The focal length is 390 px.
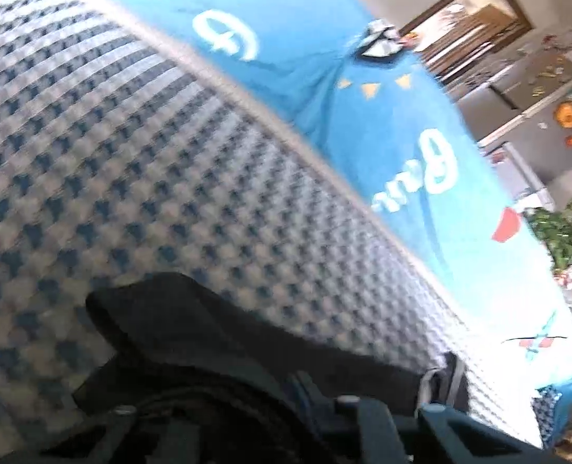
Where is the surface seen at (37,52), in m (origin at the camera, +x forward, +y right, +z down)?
(0.238, -0.191, -0.150)

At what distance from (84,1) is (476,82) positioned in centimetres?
295.9

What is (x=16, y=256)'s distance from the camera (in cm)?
16.4

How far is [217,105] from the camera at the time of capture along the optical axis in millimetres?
370

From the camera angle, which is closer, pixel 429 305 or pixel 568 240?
pixel 429 305

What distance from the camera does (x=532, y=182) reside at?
177.0 centimetres

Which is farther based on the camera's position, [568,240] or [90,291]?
[568,240]

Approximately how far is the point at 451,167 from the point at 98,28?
0.447m

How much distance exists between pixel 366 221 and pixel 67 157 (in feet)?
1.126

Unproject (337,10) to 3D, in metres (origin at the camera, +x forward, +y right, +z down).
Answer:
(0.388, 0.058, -0.253)

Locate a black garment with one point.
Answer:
[218, 339]

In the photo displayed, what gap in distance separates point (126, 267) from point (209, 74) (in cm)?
25.8

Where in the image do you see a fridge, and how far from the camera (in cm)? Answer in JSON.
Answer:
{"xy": [548, 83], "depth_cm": 192.6}

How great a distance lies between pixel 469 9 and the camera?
11.839 ft

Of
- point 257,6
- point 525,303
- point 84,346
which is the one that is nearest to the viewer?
point 84,346

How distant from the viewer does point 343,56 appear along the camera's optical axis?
410mm

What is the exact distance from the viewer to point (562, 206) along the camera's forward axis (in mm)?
2013

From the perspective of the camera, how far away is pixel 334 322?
32.0 centimetres

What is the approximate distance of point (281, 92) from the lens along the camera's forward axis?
0.421 m
